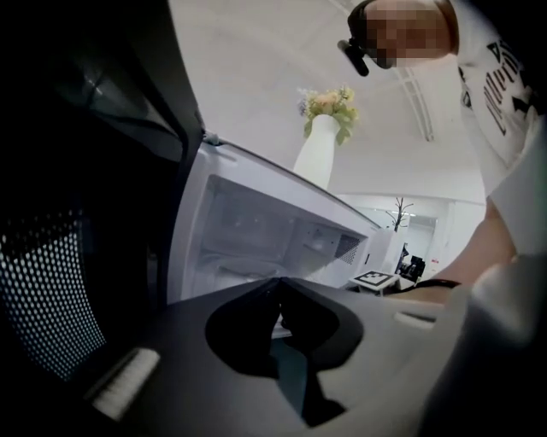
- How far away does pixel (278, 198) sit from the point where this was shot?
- around 128 millimetres
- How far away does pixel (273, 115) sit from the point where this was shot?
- around 2902 millimetres
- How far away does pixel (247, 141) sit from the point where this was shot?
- around 4151 millimetres
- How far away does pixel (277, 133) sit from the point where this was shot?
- around 3556 millimetres
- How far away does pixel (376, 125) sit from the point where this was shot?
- around 2044 millimetres
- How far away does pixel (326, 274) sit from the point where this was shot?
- around 278 millimetres
